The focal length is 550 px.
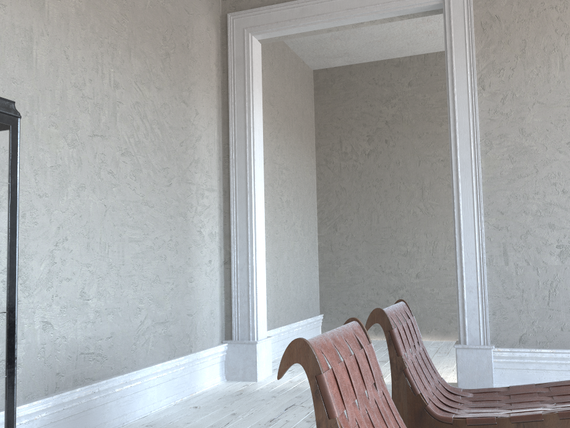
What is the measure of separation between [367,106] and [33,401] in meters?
4.98

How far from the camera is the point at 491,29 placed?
381 centimetres

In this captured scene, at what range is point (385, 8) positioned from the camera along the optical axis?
410cm

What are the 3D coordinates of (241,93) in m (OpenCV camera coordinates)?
(-0.35, -0.98, 4.49)

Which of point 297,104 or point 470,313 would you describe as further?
point 297,104

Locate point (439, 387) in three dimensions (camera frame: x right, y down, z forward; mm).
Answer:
(653, 733, 2270)

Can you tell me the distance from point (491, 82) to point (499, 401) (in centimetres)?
240

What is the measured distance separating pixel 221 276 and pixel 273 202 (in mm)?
1279

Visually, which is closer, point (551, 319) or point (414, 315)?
point (551, 319)

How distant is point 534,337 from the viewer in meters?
3.54

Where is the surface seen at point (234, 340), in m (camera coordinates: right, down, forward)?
(-0.39, 0.99, 4.31)

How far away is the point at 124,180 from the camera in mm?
3369

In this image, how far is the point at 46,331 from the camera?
9.05ft

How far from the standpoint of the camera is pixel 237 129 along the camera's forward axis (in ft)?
14.7

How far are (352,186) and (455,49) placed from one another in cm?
283

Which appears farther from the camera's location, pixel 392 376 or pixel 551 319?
pixel 551 319

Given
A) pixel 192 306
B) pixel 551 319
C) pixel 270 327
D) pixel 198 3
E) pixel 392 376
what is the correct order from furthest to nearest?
pixel 270 327 → pixel 198 3 → pixel 192 306 → pixel 551 319 → pixel 392 376

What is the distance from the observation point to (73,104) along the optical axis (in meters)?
3.02

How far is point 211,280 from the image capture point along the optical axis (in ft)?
14.0

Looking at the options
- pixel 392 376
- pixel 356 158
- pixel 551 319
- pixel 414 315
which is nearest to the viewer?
pixel 392 376

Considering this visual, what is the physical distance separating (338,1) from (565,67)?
5.68ft

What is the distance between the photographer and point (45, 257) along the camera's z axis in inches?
109

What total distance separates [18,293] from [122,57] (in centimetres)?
156
